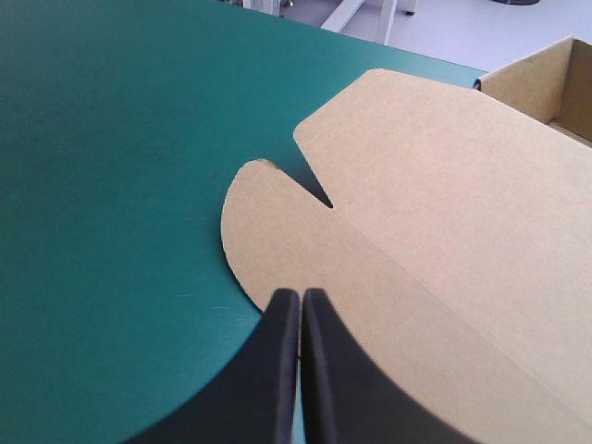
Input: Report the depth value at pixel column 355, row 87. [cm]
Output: 45.7
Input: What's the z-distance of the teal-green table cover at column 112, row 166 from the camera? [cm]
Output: 45.1
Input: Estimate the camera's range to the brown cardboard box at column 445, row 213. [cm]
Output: 35.7
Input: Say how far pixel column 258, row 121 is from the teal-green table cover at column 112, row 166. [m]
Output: 0.169
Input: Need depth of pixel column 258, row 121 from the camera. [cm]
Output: 53.0
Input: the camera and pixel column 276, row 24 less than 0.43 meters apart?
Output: no
